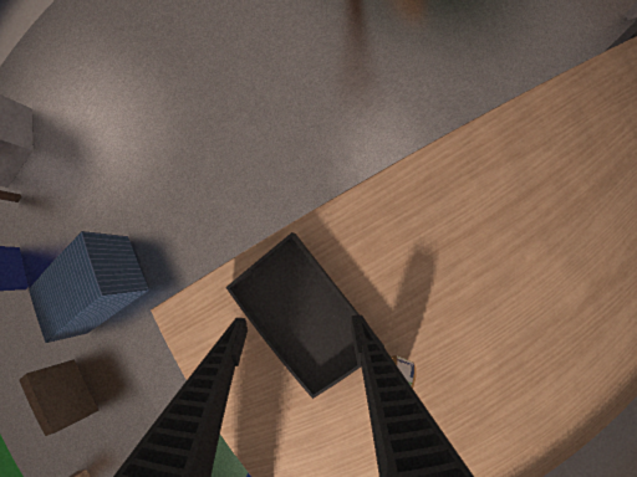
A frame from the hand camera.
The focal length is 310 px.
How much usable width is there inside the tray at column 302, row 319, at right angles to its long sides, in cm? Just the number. 12.0
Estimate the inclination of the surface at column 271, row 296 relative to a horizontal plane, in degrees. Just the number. 0
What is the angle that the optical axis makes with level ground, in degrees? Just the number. 81
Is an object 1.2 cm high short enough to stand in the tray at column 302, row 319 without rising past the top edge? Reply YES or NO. YES
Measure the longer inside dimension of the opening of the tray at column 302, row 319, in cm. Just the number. 20.0
